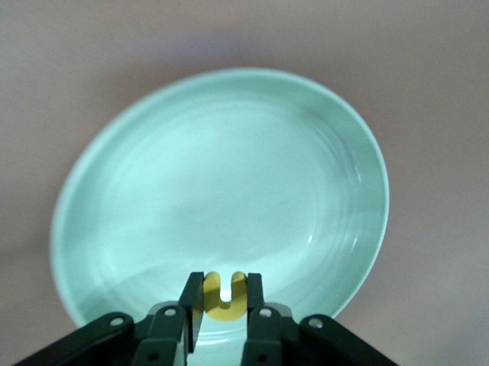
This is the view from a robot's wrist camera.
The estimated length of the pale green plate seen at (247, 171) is 0.19 m.
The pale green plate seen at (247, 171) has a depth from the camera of 0.18 m.
